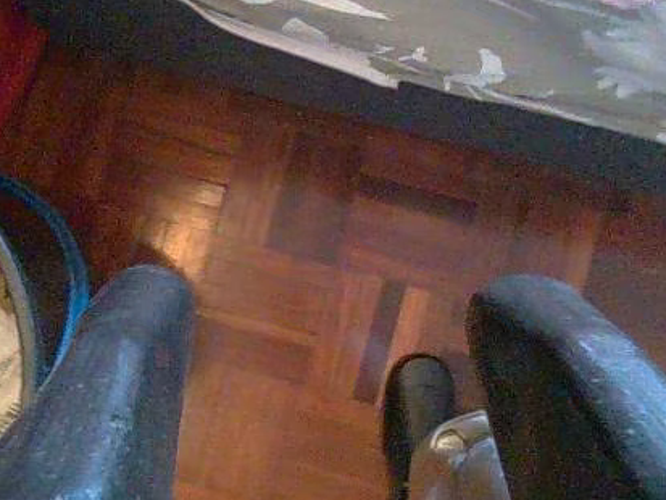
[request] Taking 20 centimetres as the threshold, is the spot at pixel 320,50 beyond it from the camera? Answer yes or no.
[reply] Yes.
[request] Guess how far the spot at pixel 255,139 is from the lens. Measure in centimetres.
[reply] Around 68.1 centimetres.
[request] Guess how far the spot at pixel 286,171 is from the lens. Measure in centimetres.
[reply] Around 68.1 centimetres.
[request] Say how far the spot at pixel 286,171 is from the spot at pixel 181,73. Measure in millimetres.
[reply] Around 149 millimetres.
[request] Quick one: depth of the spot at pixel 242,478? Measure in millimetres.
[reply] Around 661 millimetres.
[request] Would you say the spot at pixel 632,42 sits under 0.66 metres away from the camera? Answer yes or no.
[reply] Yes.
